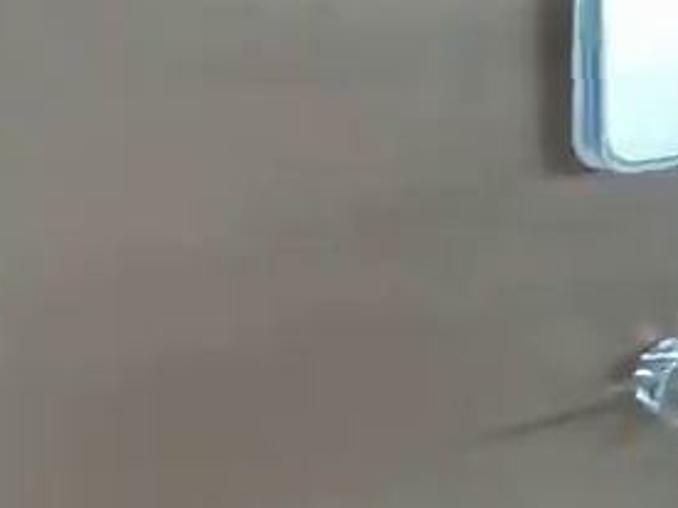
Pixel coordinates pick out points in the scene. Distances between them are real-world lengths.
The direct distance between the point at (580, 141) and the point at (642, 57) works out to 56 mm.
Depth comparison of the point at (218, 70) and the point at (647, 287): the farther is the point at (647, 287).
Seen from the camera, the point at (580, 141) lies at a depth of 572 mm.
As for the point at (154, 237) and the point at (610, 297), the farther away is the point at (610, 297).
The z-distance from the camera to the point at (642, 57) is 558 mm.
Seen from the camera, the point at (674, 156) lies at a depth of 577 mm.
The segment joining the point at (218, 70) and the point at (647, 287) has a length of 308 mm.
